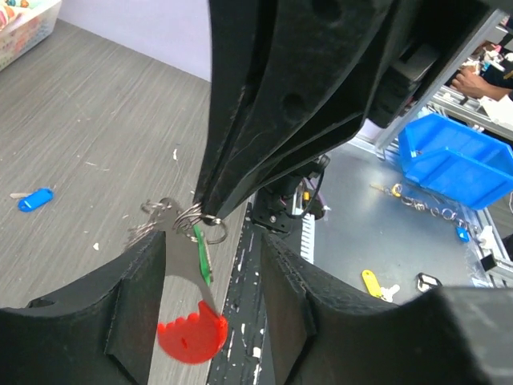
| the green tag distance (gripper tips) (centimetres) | 2.3 |
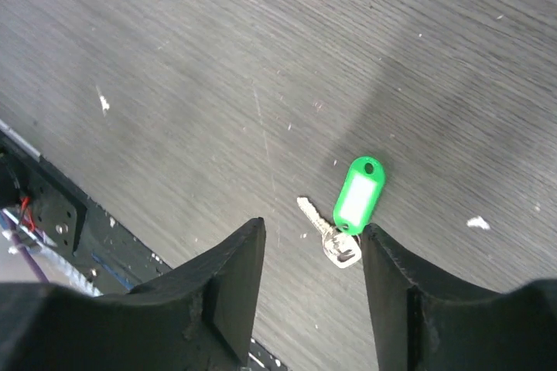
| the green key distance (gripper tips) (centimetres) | 4.6 |
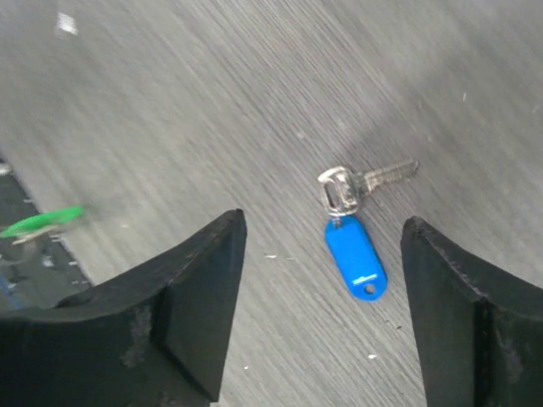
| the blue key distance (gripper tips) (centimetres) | 8.0 |
